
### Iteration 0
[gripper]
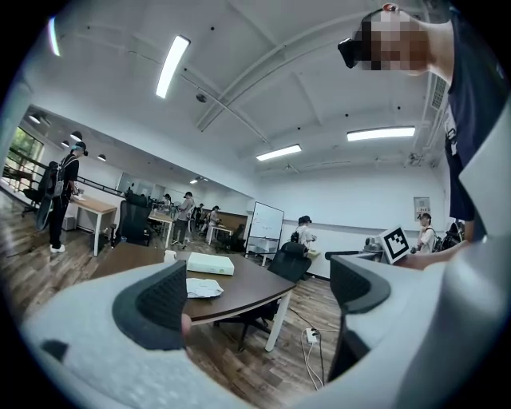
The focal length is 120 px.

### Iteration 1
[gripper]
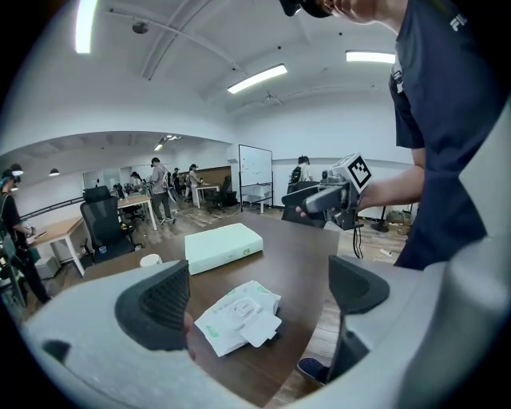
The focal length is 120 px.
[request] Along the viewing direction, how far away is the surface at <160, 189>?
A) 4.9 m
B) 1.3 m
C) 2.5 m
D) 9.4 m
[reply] C) 2.5 m
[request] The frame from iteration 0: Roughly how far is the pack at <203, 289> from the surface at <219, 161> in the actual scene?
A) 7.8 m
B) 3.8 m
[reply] B) 3.8 m
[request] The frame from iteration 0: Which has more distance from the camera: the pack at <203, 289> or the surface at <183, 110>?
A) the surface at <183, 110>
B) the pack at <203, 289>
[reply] A) the surface at <183, 110>
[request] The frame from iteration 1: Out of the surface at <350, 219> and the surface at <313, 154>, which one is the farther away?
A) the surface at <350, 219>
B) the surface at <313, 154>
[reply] B) the surface at <313, 154>
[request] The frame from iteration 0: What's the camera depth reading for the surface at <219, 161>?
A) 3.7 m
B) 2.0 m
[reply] A) 3.7 m
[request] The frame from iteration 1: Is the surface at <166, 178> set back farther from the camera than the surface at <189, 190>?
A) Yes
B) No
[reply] B) No
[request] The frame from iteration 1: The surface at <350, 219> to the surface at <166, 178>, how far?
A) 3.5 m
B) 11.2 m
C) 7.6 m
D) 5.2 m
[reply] A) 3.5 m
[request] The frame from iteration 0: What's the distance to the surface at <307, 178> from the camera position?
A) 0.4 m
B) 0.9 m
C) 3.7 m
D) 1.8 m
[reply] C) 3.7 m
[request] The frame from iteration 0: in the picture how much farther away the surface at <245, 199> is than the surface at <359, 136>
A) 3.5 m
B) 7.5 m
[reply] A) 3.5 m
